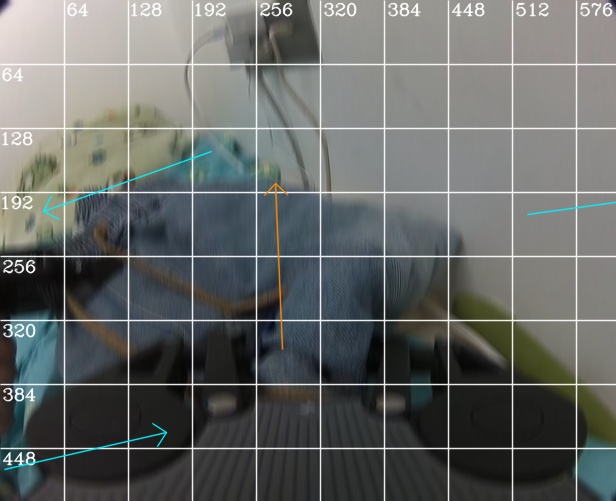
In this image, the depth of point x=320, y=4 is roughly eighteen centimetres.
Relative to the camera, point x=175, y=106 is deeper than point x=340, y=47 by eighty-six centimetres.
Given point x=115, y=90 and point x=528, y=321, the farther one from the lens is point x=115, y=90.
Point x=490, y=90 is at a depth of eleven centimetres.
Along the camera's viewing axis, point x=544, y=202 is twelve centimetres out.
